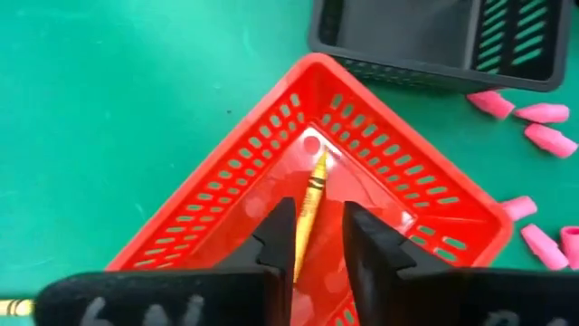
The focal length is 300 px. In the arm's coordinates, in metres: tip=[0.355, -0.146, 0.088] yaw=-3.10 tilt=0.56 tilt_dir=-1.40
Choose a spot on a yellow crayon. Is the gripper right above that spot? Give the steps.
Yellow crayon: pixel (317, 181)
Spot straight below the gripper: (318, 217)
Gap right in the picture ≈ 0.000 m
Gap up in the picture ≈ 0.020 m
Picture right, in the arm's axes = (cos(yaw), sin(yaw)) = (cos(-3.10), sin(-3.10)) = (-0.999, -0.042)
Picture up, in the arm's axes = (-sin(yaw), cos(yaw)) = (0.042, -0.999)
Move = gap right × picture right + gap up × picture up = 0.000 × (-0.999, -0.042) + 0.020 × (0.042, -0.999) = (0.001, -0.020) m
Target = tip + move = (0.355, -0.146) + (0.001, -0.020) = (0.356, -0.166) m
Length of the move = √(0.001² + (-0.020)²) = 0.02002 m
Lined up (within 0.02 m)? 0.02002 ≥ 0.02, so no
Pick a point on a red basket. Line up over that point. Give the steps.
Red basket: pixel (391, 173)
Spot straight below the gripper: (318, 217)
Gap right in the picture ≈ 0.039 m
Gap up in the picture ≈ 0.023 m
Picture right, in the arm's axes = (cos(yaw), sin(yaw)) = (cos(-3.10), sin(-3.10)) = (-0.999, -0.042)
Picture up, in the arm's axes = (-sin(yaw), cos(yaw)) = (0.042, -0.999)
Move = gap right × picture right + gap up × picture up = 0.039 × (-0.999, -0.042) + 0.023 × (0.042, -0.999) = (-0.038, -0.025) m
Target = tip + move = (0.355, -0.146) + (-0.038, -0.025) = (0.317, -0.171) m
Length of the move = √((-0.038)² + (-0.025)²) = 0.045 m
Already lined up (within 0.02 m)? 0.045 ≥ 0.02, so no
